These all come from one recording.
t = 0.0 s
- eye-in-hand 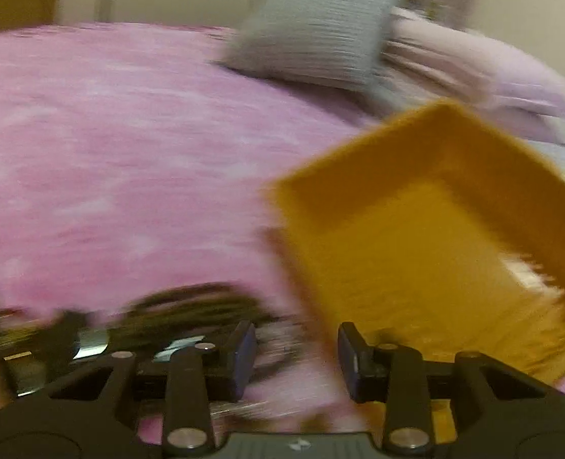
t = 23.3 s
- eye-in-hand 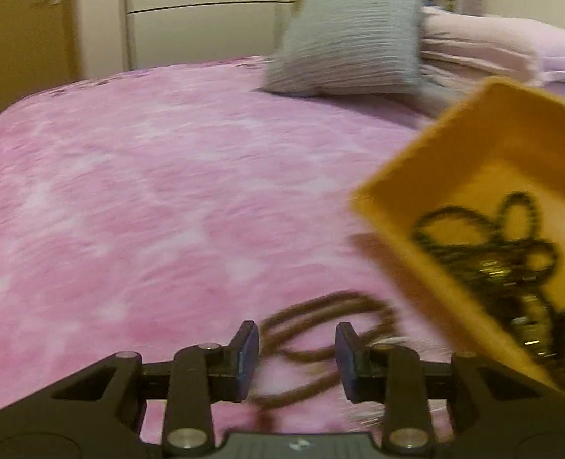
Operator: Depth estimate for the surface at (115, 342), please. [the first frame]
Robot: Its depth is about 19 centimeters.
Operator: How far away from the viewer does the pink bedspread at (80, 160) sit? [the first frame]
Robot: Estimated at 38 centimeters.
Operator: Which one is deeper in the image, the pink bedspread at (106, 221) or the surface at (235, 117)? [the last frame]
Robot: Probably the surface at (235, 117).
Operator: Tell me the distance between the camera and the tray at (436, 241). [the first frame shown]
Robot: I'd estimate 30 centimeters.
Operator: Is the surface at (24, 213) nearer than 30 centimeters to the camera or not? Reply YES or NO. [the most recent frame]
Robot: NO
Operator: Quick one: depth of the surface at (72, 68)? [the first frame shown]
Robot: It's 63 centimeters away.
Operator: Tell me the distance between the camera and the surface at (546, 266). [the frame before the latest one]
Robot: It's about 24 centimeters away.
